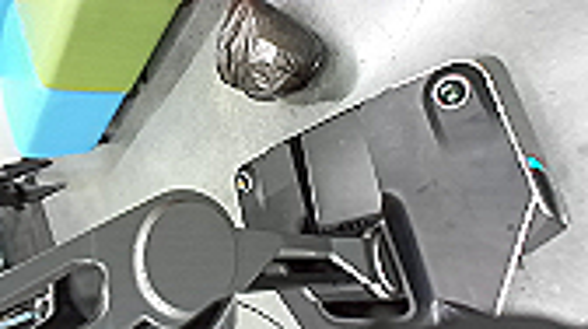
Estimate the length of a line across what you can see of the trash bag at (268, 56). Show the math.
Actual span ~ 29.2 cm
Endpoints: (222, 26), (307, 82)
Span in the image = sqrt((307 - 222)**2 + (82 - 26)**2) = 102 px
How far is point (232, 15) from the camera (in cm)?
88.4
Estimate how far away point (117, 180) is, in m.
1.914
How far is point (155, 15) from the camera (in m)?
1.176
